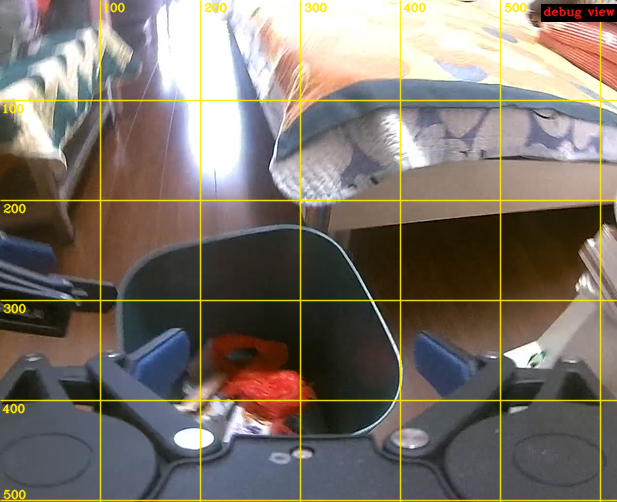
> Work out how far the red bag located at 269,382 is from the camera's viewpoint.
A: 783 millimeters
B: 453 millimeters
B
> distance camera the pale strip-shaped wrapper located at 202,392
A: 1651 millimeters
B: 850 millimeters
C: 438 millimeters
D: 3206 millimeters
C
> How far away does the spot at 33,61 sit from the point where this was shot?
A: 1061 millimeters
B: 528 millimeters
B
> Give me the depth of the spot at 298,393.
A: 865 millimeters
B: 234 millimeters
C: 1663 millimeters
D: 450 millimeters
D
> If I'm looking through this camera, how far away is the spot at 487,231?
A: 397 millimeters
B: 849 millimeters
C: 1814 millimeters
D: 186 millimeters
B
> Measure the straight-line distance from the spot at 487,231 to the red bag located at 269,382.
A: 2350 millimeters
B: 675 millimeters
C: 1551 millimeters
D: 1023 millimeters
B
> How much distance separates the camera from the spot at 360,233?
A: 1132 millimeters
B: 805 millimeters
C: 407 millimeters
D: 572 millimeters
B
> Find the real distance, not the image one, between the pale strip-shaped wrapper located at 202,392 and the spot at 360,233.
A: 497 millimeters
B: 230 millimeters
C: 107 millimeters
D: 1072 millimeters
A
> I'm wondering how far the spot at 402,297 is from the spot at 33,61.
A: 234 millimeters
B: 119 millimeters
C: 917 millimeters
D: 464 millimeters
C
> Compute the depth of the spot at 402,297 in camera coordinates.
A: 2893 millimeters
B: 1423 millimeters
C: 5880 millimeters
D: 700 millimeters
D
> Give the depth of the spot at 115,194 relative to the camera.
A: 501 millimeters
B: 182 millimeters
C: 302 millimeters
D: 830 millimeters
D
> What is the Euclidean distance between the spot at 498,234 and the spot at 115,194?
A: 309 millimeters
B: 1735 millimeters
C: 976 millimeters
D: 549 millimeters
C
